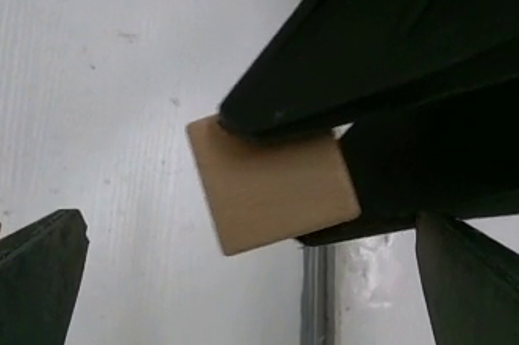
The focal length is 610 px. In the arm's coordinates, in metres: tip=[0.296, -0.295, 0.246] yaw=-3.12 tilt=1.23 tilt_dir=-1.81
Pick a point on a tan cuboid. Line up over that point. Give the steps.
Tan cuboid: pixel (269, 188)
Going straight down, the gripper lands at: (246, 222)
Gap right in the picture ≈ -0.010 m (measured in the arm's xy plane; from this camera angle, the point appears right of the landing spot)
Gap up in the picture ≈ 0.003 m
Picture right, in the arm's axes = (cos(yaw), sin(yaw)) = (cos(-3.12), sin(-3.12)) = (-1.000, -0.022)
Picture up, in the arm's axes = (-sin(yaw), cos(yaw)) = (0.022, -1.000)
Move = gap right × picture right + gap up × picture up = -0.010 × (-1.000, -0.022) + 0.003 × (0.022, -1.000) = (0.010, -0.003) m
New position = tip + move = (0.296, -0.295) + (0.010, -0.003) = (0.306, -0.298) m
Distance to move = √(0.010² + (-0.003)²) = 0.010 m
Lined up to begin with (within 0.02 m)? 0.010 < 0.02, so yes
